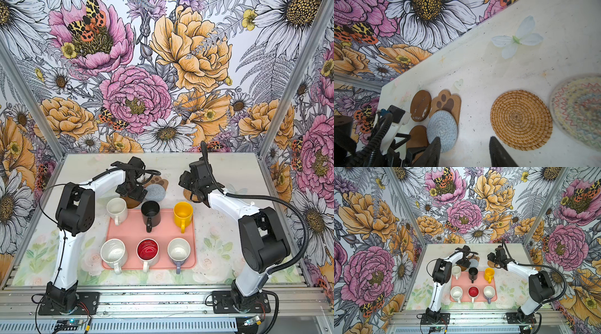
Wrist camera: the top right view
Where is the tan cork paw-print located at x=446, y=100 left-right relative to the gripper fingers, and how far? left 56 mm
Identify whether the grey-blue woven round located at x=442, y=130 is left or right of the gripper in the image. left
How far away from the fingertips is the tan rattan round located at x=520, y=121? 145 mm
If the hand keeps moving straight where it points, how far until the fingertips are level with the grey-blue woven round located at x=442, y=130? 125 mm
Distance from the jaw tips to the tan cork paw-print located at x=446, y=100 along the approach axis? 185 mm
